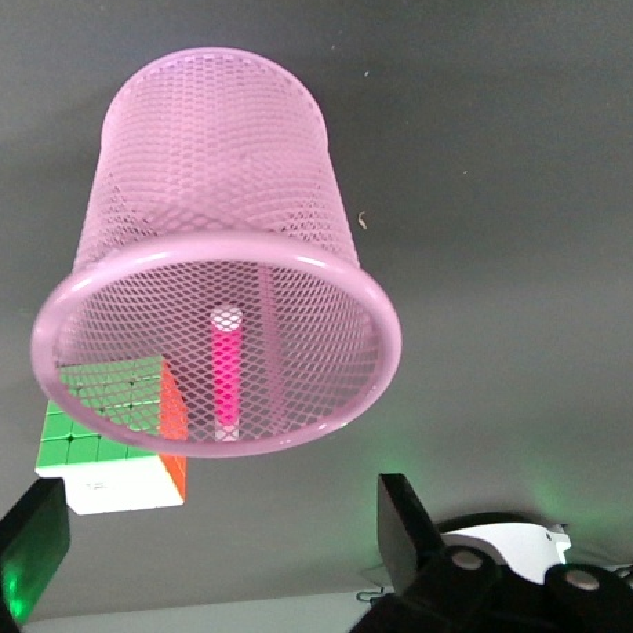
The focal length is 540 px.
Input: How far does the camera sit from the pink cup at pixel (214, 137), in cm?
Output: 13.1 cm
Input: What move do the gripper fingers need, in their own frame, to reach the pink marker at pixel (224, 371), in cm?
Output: Left: 0.1 cm; up: 4.0 cm; forward: 1.8 cm
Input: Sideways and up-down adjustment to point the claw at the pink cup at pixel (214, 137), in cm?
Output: Left: 0.0 cm; up: 10.7 cm
